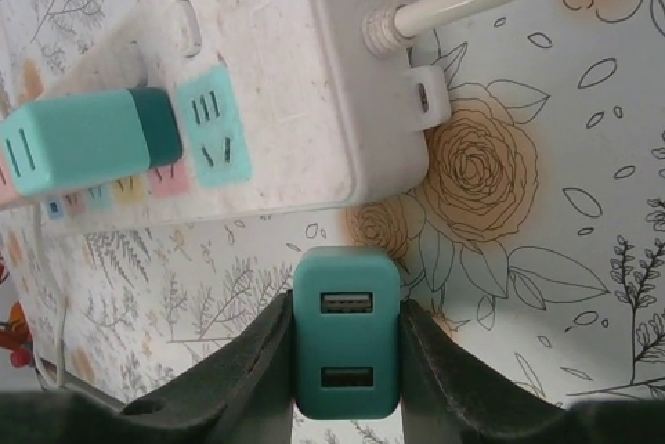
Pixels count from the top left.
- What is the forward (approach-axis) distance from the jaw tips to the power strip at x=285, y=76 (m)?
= 0.037
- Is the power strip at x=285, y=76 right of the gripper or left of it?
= left
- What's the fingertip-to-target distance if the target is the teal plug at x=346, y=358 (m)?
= 0.021
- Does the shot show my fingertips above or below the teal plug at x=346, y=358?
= above
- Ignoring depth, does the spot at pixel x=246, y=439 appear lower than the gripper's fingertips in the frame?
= yes
